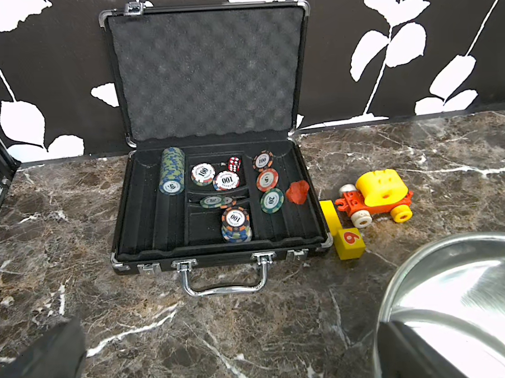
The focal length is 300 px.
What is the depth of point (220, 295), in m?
0.396
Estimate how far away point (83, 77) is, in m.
0.499
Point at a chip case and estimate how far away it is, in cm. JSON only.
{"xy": [206, 64], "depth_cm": 47.5}
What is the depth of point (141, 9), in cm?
42.6
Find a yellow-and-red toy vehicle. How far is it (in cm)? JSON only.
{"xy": [379, 195], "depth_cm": 43.7}
